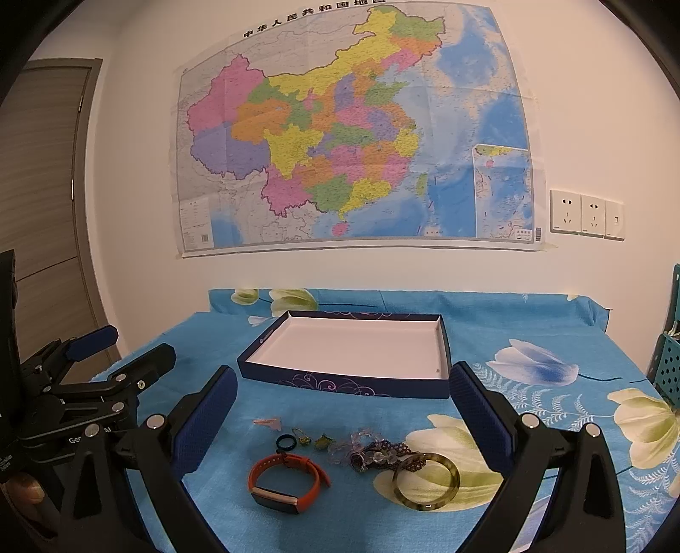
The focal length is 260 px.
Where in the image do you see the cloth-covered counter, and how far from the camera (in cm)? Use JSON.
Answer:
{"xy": [531, 323], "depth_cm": 42.2}

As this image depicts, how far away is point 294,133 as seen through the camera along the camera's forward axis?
0.484m

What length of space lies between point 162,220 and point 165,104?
41.1 centimetres

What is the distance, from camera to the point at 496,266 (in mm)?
465

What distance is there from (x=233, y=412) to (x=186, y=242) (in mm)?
583

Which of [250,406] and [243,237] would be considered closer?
[250,406]

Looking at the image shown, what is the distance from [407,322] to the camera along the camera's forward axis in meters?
0.460

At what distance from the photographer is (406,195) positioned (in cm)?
47.3

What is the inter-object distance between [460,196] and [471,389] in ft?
1.511

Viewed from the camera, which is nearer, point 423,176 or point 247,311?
point 423,176

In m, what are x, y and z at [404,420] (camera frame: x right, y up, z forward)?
(0.071, -0.143, 0.265)

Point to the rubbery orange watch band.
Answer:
(287, 477)

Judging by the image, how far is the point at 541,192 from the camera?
0.385 m

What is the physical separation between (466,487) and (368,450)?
0.341 feet

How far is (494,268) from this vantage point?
468 mm

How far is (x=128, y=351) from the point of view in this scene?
1043mm

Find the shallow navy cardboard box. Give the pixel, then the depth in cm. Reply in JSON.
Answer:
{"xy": [349, 357], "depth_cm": 39.7}

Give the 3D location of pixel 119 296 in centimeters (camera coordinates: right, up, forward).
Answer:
(-105.5, -1.1, 90.6)

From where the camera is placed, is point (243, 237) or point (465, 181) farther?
point (243, 237)

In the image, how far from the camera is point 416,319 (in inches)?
17.91
